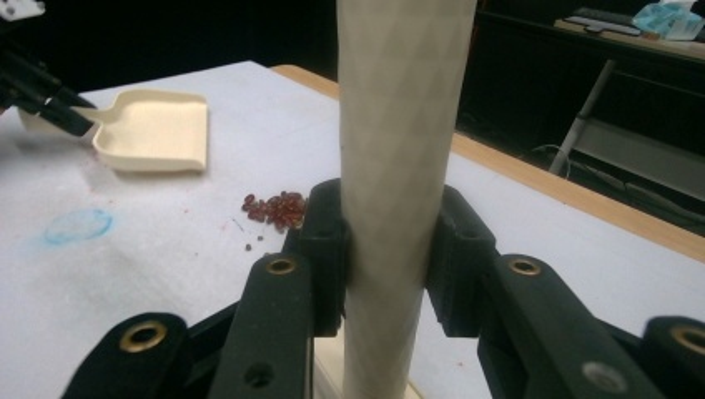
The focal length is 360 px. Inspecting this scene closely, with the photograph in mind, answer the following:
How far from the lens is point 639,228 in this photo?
16.30 inches

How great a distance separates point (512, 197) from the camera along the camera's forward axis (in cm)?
40.9

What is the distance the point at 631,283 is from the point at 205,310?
0.357 m

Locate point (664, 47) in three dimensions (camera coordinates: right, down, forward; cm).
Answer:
(78.0, -38.1, 89.3)

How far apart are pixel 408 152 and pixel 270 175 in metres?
0.343

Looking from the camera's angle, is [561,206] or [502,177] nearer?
[561,206]

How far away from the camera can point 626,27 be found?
1033 millimetres

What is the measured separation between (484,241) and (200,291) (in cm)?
24.5

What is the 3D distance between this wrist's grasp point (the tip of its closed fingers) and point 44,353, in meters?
0.242

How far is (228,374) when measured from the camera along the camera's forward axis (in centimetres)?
4.9

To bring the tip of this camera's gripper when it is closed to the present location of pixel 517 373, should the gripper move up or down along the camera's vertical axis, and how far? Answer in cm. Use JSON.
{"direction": "down", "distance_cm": 2.4}

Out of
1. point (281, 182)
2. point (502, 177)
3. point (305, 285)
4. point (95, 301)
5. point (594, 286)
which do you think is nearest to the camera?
point (305, 285)

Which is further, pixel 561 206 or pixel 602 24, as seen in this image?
pixel 602 24

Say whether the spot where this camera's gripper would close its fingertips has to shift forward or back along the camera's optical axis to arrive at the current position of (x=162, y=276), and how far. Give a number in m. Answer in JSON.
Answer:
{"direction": "forward", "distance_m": 0.164}

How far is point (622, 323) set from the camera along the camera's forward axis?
0.283 metres

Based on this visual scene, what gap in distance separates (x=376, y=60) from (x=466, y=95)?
2071mm

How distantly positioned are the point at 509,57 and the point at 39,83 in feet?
5.741

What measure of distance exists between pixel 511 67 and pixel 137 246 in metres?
1.768

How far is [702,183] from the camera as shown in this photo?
4.295 ft

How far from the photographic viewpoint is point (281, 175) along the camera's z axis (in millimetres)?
400

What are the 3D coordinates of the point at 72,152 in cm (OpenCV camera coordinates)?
(-30.9, -5.4, 39.6)

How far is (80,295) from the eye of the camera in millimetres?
256

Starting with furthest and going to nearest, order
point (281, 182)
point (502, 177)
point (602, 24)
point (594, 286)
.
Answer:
point (602, 24)
point (502, 177)
point (281, 182)
point (594, 286)

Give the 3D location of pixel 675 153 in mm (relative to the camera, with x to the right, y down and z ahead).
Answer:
(1196, -172, 1319)

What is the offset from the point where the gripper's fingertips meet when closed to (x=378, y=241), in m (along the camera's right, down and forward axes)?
(-0.003, 0.001, -0.029)

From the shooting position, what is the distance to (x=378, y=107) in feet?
0.220

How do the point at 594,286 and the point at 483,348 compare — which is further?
the point at 594,286
